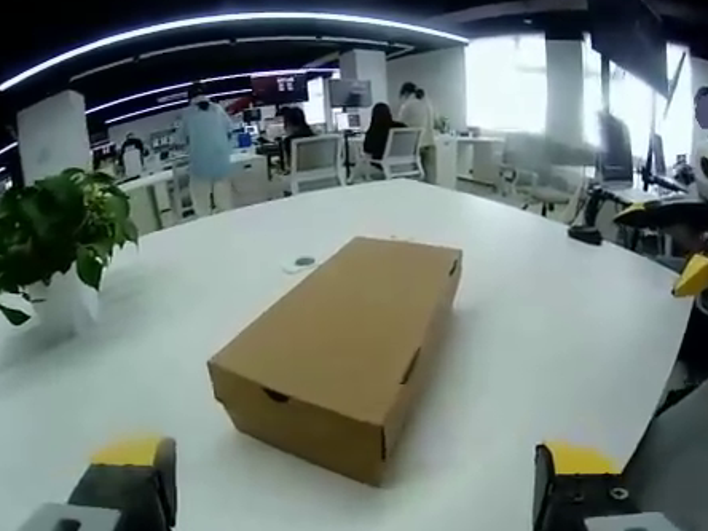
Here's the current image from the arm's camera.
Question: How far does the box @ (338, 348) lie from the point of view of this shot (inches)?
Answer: 10 in

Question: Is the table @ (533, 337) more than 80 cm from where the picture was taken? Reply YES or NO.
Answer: NO

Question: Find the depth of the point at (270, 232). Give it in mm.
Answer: 836 mm

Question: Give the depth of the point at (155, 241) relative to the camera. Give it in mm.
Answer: 872 mm

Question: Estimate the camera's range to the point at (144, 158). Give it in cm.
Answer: 439 cm

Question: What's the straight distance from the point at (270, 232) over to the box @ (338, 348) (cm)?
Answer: 63 cm

